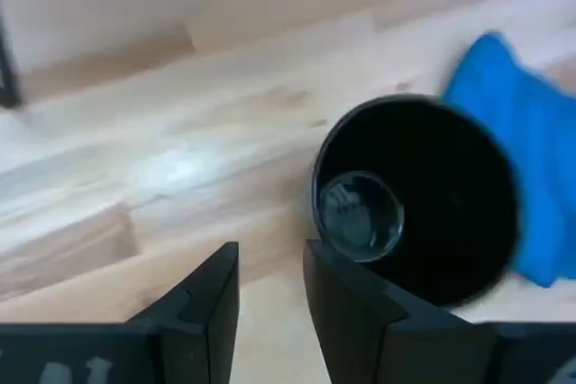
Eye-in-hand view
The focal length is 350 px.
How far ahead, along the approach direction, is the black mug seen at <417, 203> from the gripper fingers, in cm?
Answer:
11.8 cm.
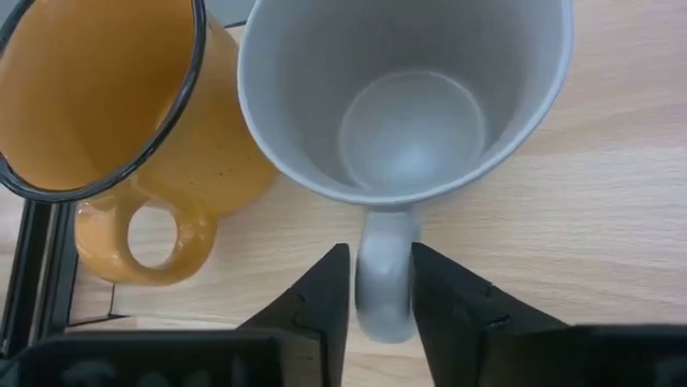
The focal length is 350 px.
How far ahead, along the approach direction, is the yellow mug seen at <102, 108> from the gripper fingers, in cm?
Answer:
9.2 cm.
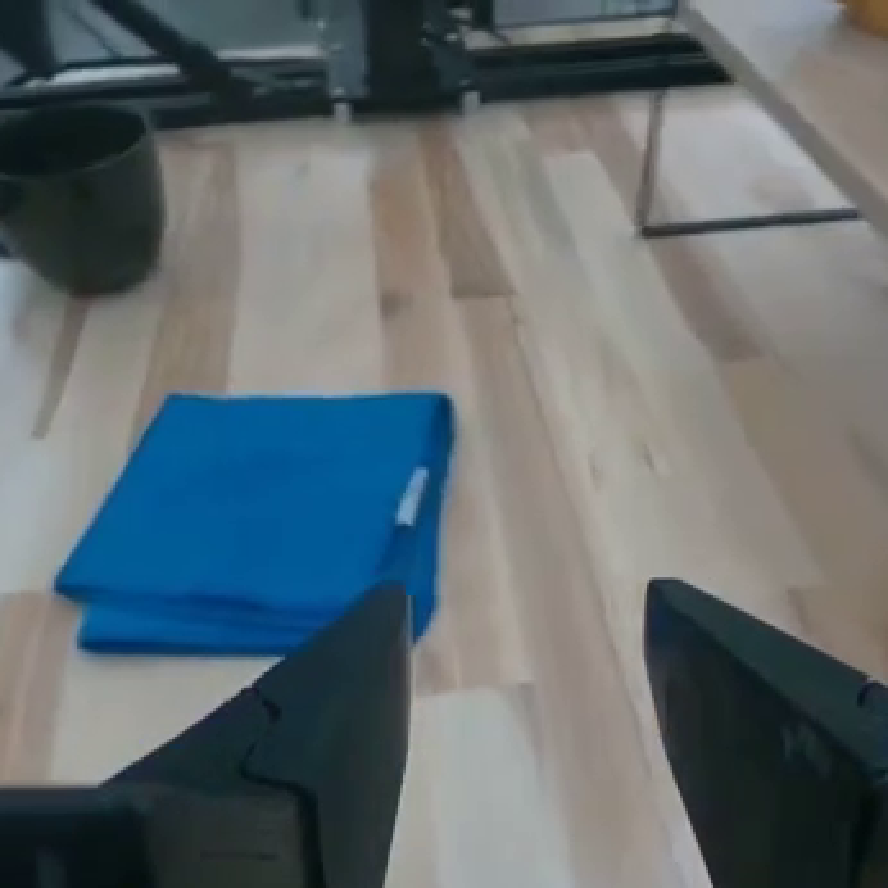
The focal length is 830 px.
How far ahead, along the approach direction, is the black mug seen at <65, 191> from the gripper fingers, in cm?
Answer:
38.5 cm.
